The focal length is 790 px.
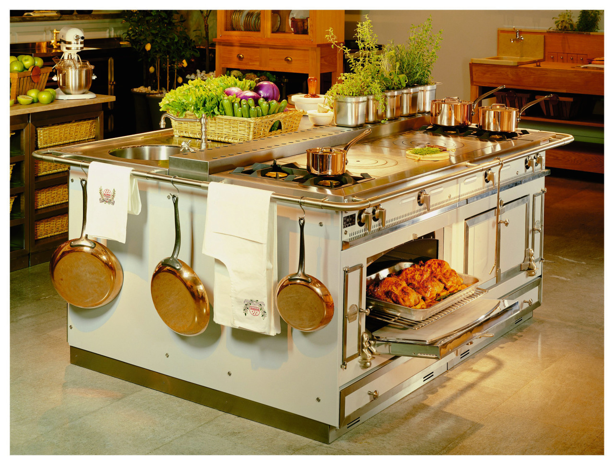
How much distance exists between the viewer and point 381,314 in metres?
3.10

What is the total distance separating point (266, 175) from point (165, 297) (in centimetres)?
64

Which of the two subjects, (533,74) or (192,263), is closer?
(192,263)

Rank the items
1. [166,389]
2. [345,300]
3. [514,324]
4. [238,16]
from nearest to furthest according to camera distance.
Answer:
[345,300], [166,389], [514,324], [238,16]

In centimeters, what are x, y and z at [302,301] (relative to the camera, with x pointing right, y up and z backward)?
(-1, -24, -279)

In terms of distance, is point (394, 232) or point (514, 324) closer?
point (394, 232)

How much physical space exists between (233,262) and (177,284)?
0.32 meters

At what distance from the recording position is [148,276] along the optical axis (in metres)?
3.27

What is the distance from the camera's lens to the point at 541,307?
441cm

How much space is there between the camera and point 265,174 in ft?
10.0

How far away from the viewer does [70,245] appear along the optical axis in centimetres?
329

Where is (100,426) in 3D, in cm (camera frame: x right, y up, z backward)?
(-79, -74, -303)

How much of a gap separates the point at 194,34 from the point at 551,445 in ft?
21.3

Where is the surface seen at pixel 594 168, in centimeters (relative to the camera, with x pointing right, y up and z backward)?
(270, 61, -741)

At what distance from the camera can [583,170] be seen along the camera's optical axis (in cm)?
753

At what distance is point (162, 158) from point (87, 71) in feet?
5.67

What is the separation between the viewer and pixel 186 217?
3.13 m

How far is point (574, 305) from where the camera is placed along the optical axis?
4.42 metres

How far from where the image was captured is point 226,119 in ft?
11.8

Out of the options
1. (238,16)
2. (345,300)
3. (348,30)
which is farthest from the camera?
(348,30)

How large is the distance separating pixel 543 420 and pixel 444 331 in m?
0.57

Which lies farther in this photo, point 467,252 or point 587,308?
point 587,308

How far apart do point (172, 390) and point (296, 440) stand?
65 centimetres
